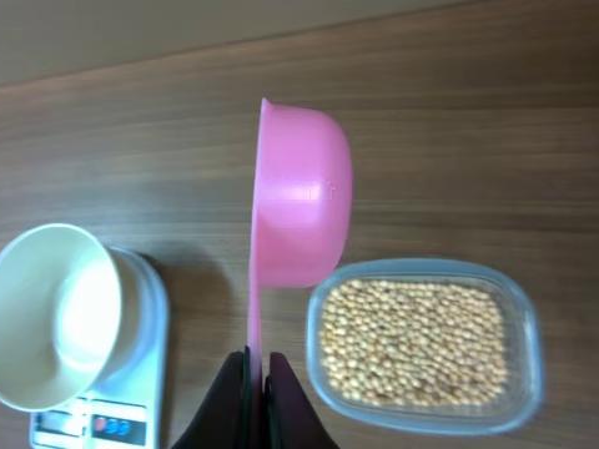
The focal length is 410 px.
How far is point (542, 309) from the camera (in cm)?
33.7
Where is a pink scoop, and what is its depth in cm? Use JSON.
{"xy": [305, 178], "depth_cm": 12.8}
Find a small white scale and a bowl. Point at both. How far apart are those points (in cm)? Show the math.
Small white scale: at (107, 419), depth: about 41.0 cm
Bowl: at (491, 418), depth: about 28.0 cm
Gap in the image plane: about 32.2 cm
Depth gap = 41.0 - 28.0 = 13.0 cm
Distance = sqrt(gap in the image plane^2 + depth gap^2) = sqrt(32.2^2 + 13.0^2) = 34.7 cm
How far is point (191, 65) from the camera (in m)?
0.517
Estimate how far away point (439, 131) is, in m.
0.400
